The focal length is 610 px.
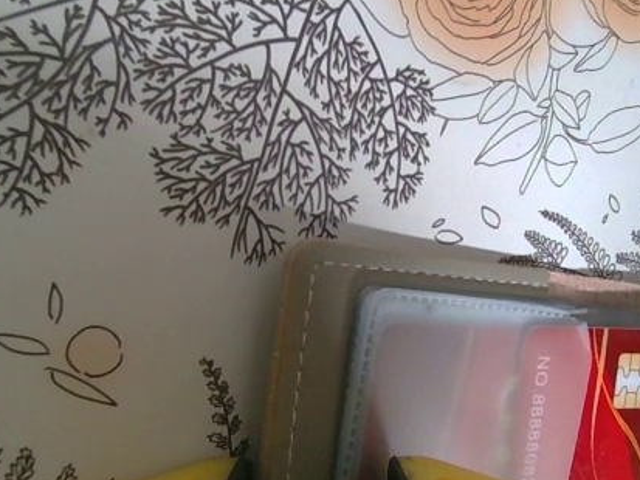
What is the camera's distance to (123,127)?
0.08 meters

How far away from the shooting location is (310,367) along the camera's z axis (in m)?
0.09

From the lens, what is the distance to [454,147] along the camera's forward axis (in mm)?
107

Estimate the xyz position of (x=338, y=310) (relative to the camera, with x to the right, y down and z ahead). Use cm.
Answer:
(0.3, 1.1, 9.1)

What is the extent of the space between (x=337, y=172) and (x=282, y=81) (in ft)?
0.05

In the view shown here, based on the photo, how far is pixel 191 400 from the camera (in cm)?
8.8

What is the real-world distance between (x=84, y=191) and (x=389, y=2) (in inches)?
2.21

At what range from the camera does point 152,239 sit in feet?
0.27

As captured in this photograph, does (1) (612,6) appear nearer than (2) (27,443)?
No

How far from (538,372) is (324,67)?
6.4 cm

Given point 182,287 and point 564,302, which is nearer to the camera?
point 182,287

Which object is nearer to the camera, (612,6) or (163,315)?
(163,315)

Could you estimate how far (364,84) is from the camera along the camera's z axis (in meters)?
0.10

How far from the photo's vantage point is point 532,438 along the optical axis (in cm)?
10.8

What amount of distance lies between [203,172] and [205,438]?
0.04m

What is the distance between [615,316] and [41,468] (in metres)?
0.10

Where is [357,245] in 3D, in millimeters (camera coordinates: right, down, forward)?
(6, 1, 99)

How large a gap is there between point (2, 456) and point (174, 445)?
2.3 cm

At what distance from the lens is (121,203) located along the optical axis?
81 mm

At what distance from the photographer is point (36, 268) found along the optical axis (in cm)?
7.6

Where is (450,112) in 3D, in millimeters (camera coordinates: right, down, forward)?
(22, -22, 106)
